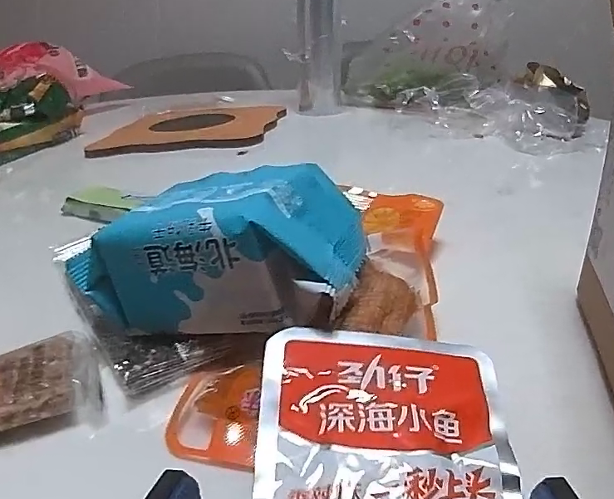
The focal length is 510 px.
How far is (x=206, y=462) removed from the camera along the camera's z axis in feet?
0.430

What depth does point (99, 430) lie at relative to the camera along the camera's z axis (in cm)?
14.4

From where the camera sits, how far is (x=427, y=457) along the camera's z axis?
0.373 feet

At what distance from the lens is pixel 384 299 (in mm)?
177

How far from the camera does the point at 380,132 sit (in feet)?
1.650

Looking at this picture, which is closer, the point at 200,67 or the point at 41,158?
the point at 41,158

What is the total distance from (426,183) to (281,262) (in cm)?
22.8

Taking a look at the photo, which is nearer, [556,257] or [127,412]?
[127,412]

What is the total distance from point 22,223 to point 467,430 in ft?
1.064

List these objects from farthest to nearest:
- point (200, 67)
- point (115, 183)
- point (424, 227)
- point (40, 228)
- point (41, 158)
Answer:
point (200, 67) → point (41, 158) → point (115, 183) → point (40, 228) → point (424, 227)

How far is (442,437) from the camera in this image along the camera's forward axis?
119 millimetres

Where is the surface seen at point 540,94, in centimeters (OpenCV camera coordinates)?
(25.3, -18.4, 51.4)

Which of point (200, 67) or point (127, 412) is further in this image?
point (200, 67)

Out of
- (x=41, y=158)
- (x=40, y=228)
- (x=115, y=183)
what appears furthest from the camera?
(x=41, y=158)

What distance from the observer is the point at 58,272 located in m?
0.248

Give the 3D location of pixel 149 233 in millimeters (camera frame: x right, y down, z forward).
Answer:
(-50, -6, 157)

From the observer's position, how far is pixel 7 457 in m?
0.133

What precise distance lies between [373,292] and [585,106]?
1.934ft

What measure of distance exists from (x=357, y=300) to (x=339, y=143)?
1.011ft

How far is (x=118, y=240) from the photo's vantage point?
0.162 metres

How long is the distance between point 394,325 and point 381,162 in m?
0.251

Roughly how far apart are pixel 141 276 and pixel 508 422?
0.126m

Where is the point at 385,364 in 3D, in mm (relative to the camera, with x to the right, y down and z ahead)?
(22, 32, 141)
